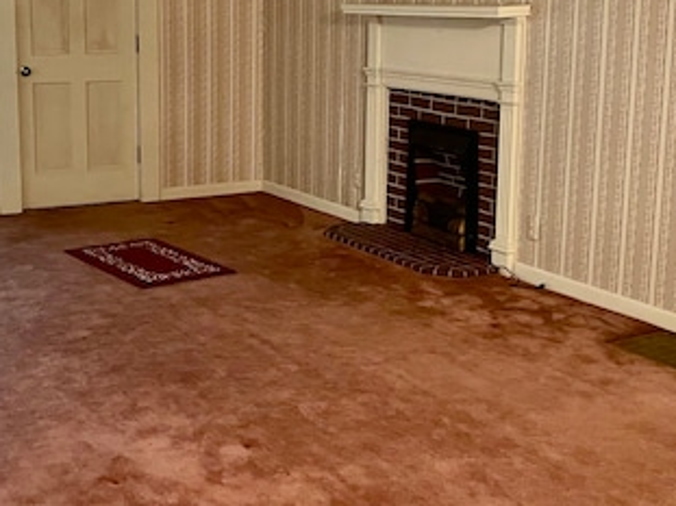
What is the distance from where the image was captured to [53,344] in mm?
4088

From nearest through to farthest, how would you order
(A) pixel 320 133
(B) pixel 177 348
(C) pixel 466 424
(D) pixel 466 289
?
1. (C) pixel 466 424
2. (B) pixel 177 348
3. (D) pixel 466 289
4. (A) pixel 320 133

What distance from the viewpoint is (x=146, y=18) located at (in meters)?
6.59

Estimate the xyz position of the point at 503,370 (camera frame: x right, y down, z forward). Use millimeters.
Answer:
(600, 425, 3939)

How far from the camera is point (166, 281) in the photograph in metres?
4.98

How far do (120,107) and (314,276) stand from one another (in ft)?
7.51

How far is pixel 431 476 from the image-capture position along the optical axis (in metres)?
3.09

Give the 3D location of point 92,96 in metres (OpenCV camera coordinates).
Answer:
(-1.58, -1.00, 6.56)

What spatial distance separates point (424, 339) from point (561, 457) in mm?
1085

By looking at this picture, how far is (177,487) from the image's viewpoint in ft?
9.74

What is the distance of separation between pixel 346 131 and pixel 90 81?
66.5 inches

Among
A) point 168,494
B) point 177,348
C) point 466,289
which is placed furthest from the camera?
point 466,289

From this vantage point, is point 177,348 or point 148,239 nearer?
point 177,348

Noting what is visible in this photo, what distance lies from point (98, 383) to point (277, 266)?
175cm

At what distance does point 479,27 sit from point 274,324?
1847 millimetres

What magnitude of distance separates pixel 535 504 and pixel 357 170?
355 cm

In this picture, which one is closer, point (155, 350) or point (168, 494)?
point (168, 494)

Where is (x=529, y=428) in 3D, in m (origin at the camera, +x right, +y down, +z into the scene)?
(0.60, 0.55, 3.44)

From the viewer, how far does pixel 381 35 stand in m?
5.83

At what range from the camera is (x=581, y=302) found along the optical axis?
15.8 ft

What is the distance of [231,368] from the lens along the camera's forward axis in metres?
3.89

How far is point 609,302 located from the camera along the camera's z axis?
4718 millimetres

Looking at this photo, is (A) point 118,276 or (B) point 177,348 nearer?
(B) point 177,348
